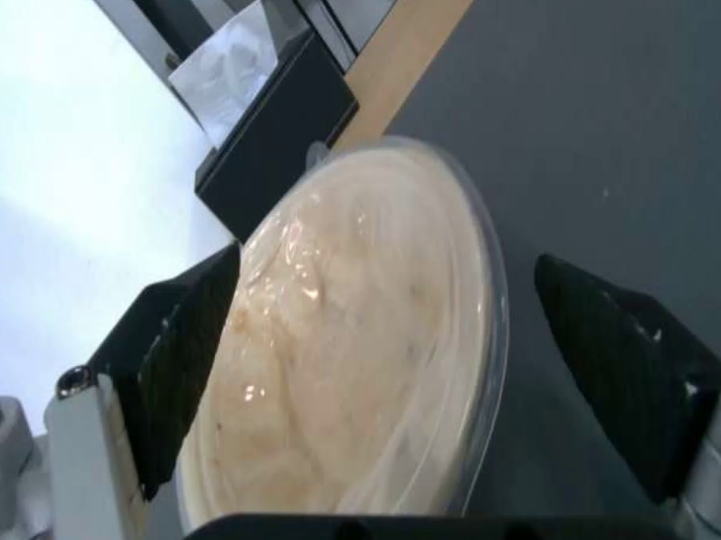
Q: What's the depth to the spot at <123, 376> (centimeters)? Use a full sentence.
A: The spot at <123, 376> has a depth from the camera of 7.5 cm.
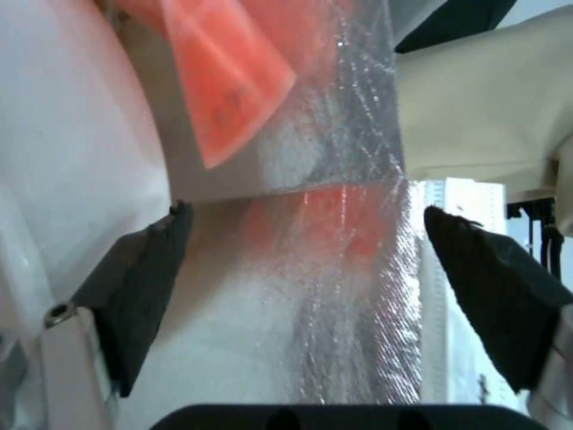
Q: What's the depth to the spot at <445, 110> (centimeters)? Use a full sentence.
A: The spot at <445, 110> has a depth from the camera of 68.1 cm.
